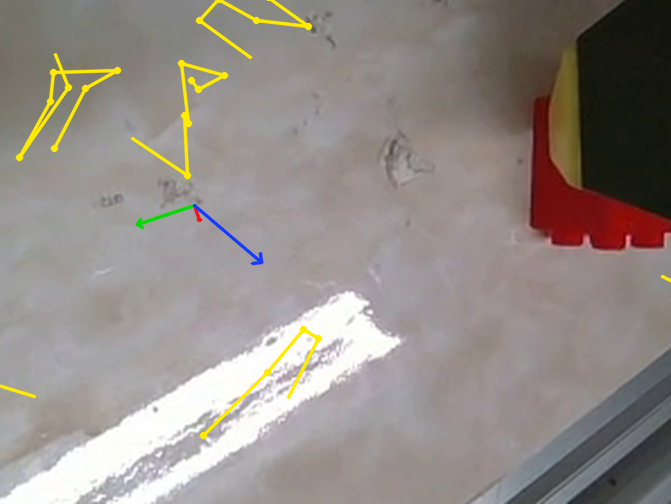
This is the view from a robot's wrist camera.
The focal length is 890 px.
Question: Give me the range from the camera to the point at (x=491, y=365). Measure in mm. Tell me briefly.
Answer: Its depth is about 262 mm.

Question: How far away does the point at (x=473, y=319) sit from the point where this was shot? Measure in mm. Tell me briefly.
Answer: 257 mm, roughly.

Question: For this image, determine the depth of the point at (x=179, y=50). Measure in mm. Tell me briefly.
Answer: 208 mm or so.

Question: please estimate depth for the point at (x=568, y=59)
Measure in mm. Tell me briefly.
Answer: Somewhere near 219 mm.

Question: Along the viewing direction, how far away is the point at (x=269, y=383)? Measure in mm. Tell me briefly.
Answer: Maybe 225 mm.

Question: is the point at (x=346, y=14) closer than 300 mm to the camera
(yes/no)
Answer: yes

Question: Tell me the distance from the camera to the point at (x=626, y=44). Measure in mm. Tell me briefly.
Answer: It's roughly 204 mm from the lens.

